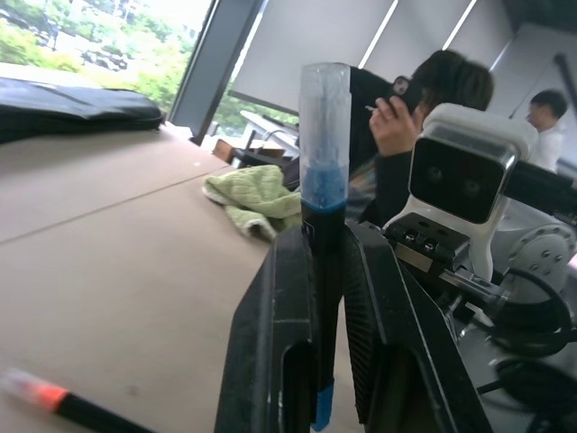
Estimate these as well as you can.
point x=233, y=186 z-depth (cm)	51
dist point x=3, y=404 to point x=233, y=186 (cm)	37
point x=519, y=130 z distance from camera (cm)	16
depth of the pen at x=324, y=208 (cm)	8
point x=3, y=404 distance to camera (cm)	17
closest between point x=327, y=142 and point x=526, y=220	point x=327, y=142
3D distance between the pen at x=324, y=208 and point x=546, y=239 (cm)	21
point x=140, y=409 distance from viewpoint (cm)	20
